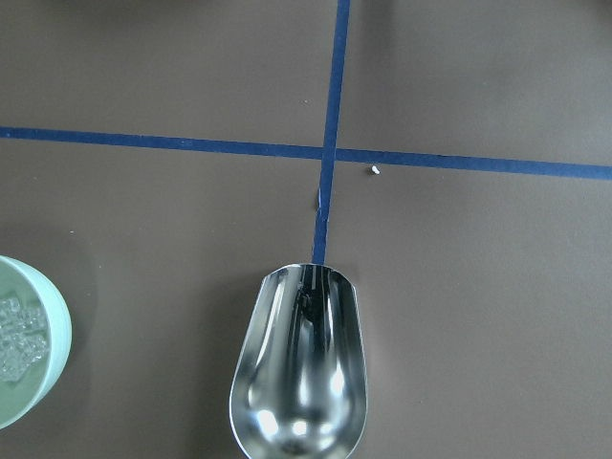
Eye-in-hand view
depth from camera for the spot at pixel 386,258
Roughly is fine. 348 mm
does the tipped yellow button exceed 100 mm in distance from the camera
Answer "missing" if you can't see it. missing
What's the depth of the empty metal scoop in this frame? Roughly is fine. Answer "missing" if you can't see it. 329 mm
